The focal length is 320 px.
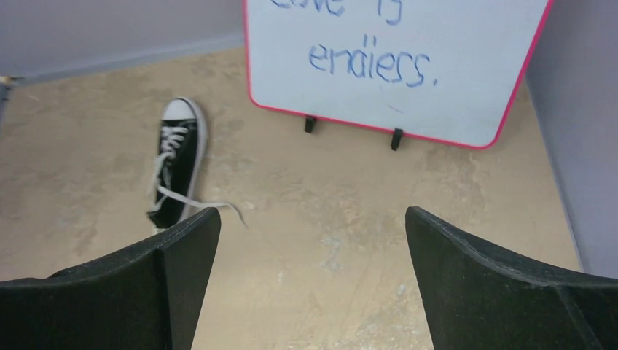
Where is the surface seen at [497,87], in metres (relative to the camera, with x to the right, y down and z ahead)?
(0.254, -0.129, 0.438)

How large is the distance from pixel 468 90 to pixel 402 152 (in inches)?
5.40

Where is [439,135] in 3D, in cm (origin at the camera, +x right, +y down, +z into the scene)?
(19.6, -7.0, 49.8)

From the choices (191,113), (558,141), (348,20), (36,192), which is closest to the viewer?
(348,20)

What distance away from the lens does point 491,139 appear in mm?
471

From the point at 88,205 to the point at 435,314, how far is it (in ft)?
2.286

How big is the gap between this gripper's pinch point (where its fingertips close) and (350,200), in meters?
0.380

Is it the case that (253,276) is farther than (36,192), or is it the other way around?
(36,192)

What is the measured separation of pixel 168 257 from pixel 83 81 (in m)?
0.825

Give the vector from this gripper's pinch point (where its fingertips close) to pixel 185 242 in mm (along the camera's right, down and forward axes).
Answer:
(-44, 6, -40)

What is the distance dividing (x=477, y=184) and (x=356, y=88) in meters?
0.245

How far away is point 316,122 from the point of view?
578 millimetres

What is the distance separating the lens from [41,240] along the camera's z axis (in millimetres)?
609

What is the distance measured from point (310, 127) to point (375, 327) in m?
0.335

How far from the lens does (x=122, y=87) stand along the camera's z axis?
0.688 metres

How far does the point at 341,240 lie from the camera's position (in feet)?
1.665

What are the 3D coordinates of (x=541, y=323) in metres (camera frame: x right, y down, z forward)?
(0.044, 0.028, 0.061)

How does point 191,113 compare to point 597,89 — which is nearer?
point 597,89

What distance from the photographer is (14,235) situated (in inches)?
24.55

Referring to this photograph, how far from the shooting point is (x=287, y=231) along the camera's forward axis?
1.733ft

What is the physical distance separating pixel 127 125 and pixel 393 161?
0.543 meters

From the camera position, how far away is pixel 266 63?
21.06 inches

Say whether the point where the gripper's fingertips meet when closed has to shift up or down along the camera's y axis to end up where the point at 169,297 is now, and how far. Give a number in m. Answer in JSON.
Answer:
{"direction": "down", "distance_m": 0.021}

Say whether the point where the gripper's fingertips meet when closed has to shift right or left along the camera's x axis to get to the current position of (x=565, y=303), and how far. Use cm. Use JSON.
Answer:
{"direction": "right", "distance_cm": 4.6}

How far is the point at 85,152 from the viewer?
2.146 ft

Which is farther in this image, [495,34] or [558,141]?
[558,141]

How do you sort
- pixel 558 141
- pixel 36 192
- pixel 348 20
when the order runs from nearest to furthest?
pixel 348 20, pixel 558 141, pixel 36 192
